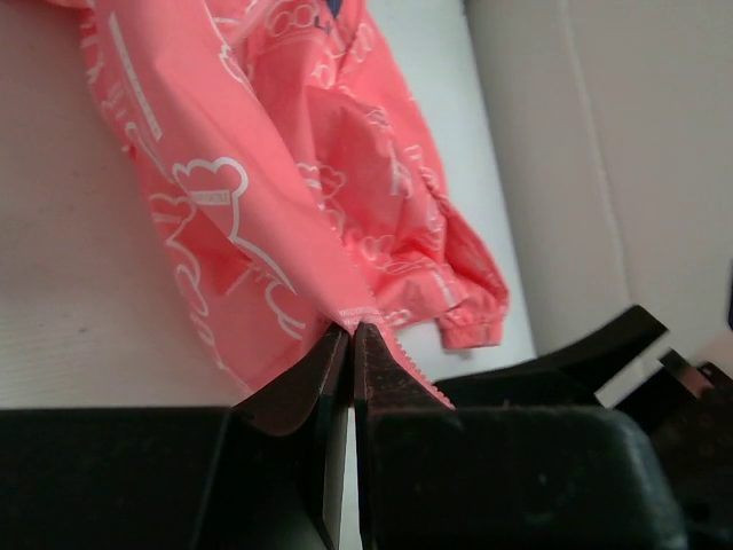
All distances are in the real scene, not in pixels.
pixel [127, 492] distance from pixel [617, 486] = 3.3 cm
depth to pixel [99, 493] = 3.0 cm
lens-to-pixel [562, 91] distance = 72.1 cm
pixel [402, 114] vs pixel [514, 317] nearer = pixel [402, 114]
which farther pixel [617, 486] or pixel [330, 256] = pixel [330, 256]
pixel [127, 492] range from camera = 3.0 cm
